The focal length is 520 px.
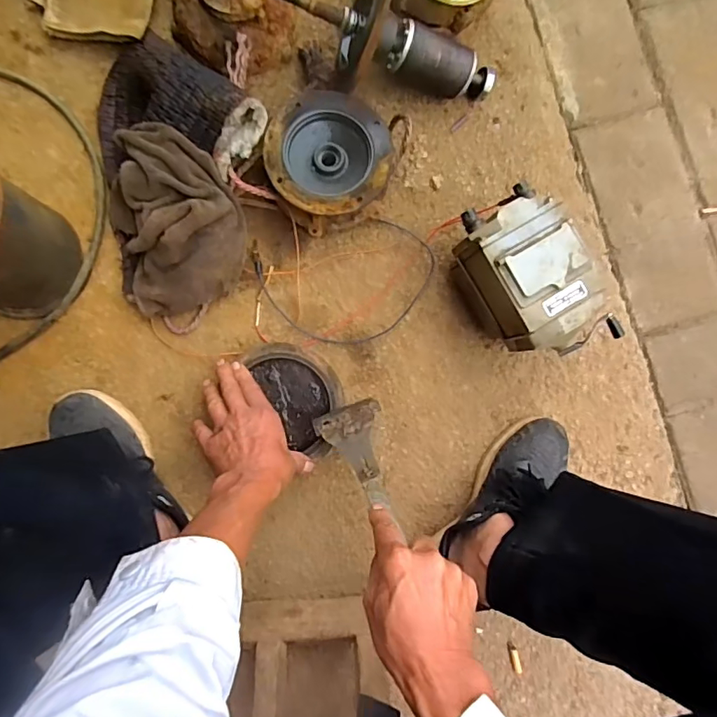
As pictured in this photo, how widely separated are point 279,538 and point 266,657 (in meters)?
0.13

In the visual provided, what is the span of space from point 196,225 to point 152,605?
0.38 metres

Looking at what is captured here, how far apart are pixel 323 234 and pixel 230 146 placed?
0.15 m

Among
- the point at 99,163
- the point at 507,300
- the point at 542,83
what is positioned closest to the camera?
the point at 507,300

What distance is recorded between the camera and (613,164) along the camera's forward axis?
699 mm

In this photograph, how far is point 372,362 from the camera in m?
0.66

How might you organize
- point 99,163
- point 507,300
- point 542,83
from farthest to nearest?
point 542,83 → point 99,163 → point 507,300

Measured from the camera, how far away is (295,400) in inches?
24.89

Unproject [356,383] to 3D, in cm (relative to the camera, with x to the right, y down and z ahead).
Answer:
(-0.2, 3.2, 65.6)

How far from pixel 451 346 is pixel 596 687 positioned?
1.587 feet

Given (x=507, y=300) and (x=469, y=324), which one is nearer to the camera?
(x=507, y=300)

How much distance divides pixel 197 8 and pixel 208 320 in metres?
0.36

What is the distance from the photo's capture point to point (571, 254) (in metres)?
0.54

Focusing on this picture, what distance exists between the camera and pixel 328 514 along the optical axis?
2.115 feet

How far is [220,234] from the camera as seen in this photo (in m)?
0.58

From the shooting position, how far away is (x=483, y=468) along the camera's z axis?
25.88 inches

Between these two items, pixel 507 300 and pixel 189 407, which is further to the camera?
pixel 189 407

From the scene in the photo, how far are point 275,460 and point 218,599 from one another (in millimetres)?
174

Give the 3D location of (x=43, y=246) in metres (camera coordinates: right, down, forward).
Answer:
(-0.316, -0.112, 0.520)

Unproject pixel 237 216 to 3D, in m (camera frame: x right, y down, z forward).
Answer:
(-0.141, -0.165, 0.599)

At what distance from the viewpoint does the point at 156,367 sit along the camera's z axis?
62.7cm

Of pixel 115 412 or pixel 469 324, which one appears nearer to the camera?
pixel 115 412

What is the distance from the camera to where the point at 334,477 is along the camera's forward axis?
64.6 centimetres
